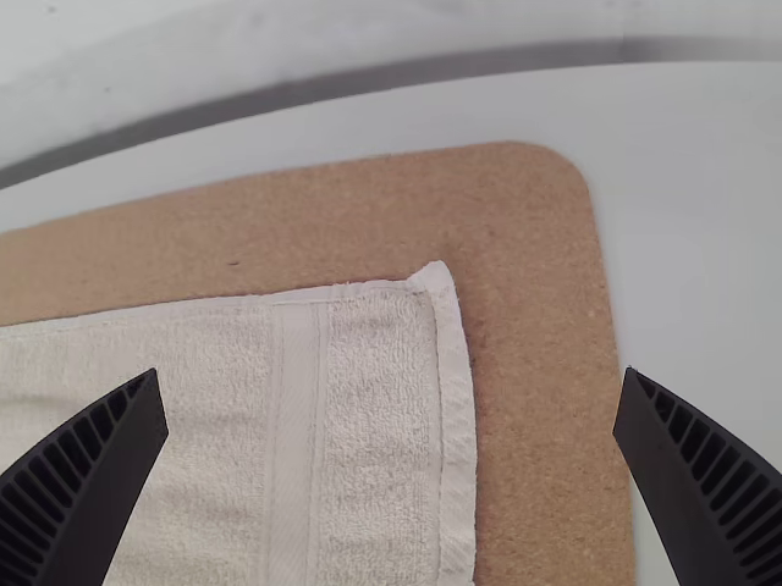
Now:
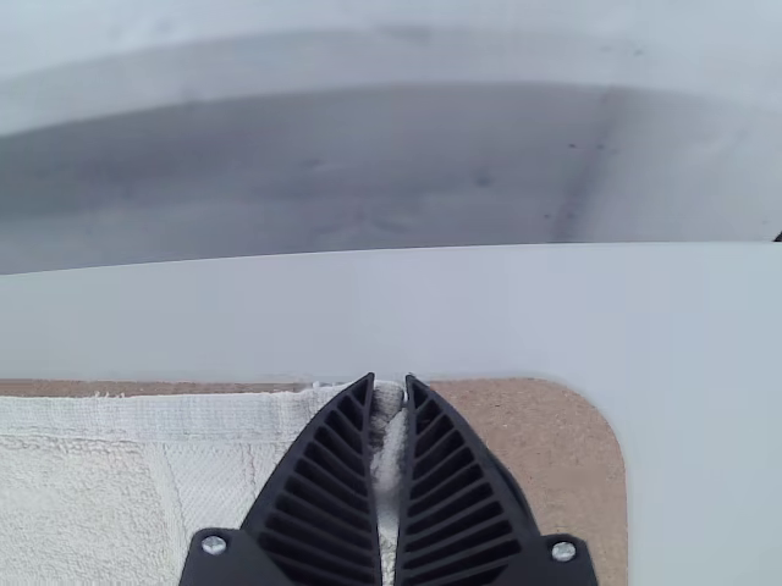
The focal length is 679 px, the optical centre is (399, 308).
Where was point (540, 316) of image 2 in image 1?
[517, 107]
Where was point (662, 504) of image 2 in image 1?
[625, 216]
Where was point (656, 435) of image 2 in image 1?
[613, 171]
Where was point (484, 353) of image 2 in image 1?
[477, 131]
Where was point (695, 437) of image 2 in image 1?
[648, 173]
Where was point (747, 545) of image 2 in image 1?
[711, 251]
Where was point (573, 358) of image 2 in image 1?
[543, 128]
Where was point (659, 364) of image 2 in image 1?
[611, 128]
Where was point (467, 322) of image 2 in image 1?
[464, 116]
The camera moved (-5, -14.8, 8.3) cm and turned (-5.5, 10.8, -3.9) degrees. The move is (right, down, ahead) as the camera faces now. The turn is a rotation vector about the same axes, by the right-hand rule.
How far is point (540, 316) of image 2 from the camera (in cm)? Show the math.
Match in image 1: (517, 107)
Lens distortion: too large to triangulate
Depth by eye ≈ 26.9 cm
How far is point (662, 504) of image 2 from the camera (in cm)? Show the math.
Match in image 1: (625, 216)
Lens distortion: too large to triangulate
Depth by eye ≈ 23.8 cm
